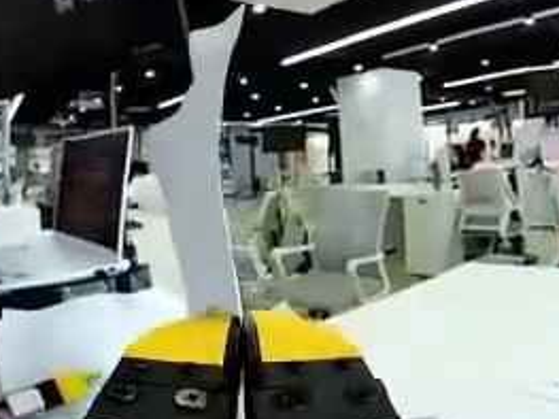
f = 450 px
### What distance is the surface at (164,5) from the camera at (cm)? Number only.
68.4

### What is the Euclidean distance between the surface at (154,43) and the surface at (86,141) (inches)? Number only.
11.9

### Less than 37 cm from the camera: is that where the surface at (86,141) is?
no

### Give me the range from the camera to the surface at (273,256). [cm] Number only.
259.9

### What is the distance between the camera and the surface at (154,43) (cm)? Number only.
71.8

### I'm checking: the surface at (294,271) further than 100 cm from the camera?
yes

